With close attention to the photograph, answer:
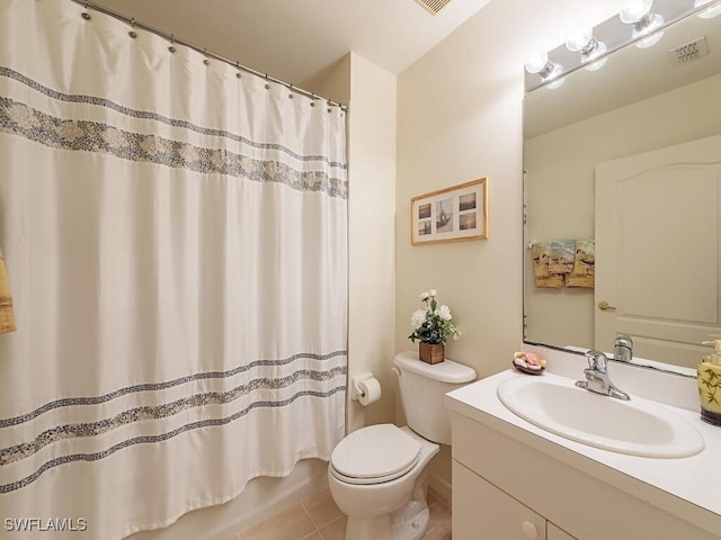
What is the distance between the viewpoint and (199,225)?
118 cm

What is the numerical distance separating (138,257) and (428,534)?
68.2 inches

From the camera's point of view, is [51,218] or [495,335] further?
[495,335]

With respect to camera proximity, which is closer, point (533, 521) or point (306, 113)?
point (533, 521)

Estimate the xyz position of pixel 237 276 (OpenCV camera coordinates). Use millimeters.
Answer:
(-553, 28, 1250)

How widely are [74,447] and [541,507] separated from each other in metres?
1.46

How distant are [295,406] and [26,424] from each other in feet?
3.03

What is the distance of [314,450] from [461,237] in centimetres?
135

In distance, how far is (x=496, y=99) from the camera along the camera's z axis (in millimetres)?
1284

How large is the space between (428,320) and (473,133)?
94 centimetres

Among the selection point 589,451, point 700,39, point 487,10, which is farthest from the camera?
point 487,10

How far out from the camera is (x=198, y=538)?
1215 millimetres

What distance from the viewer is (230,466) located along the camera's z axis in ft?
3.99

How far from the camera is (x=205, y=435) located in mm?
1179

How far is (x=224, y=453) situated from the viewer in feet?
3.93

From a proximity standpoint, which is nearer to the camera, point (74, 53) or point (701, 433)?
point (701, 433)

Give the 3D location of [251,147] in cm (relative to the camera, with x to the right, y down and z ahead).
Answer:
(-51, -57, 130)

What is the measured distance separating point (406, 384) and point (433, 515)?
25.8 inches

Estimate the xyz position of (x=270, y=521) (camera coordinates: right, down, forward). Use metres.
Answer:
(-0.44, 1.24, 1.37)

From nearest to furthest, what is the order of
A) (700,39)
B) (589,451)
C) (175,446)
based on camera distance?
(589,451), (700,39), (175,446)

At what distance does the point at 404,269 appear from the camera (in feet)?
5.70

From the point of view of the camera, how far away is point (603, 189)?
1.00 meters

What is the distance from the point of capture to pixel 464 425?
2.91ft
